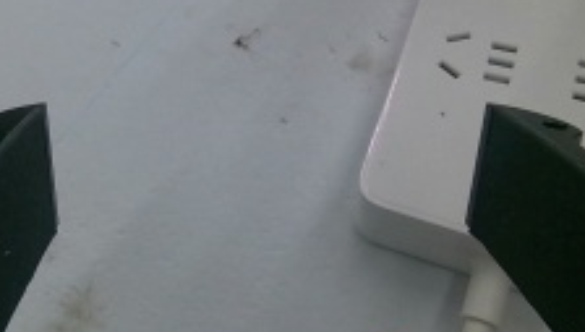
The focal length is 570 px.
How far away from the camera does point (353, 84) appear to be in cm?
22.6

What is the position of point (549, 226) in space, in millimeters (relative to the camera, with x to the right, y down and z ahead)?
(38, 9, 91)

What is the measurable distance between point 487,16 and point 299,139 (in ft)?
0.252

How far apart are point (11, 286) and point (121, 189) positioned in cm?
13.0

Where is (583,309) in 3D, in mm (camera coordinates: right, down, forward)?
(39, 20, 85)

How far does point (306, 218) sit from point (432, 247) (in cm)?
4.4

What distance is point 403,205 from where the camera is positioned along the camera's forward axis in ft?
0.555

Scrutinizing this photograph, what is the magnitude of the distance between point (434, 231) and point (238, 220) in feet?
0.222

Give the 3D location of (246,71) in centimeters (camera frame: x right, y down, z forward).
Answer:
(-1.9, -3.9, 23.3)

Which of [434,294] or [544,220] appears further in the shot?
[434,294]

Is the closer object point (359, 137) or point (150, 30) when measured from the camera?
point (359, 137)

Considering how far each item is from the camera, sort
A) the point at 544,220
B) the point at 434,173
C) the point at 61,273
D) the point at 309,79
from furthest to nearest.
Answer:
the point at 309,79 > the point at 61,273 > the point at 434,173 > the point at 544,220

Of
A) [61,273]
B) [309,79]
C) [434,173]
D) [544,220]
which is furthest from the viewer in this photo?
[309,79]

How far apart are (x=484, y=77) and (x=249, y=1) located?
0.111 metres

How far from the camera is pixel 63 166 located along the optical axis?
218 mm

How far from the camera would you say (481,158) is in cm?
11.1

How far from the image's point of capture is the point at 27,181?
90 mm

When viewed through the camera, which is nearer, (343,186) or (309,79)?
(343,186)

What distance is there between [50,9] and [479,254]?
0.711 feet

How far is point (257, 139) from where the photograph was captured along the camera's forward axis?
21.7 cm

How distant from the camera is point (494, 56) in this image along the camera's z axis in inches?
7.54

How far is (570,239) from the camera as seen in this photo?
0.286 ft

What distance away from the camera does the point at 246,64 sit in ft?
0.770
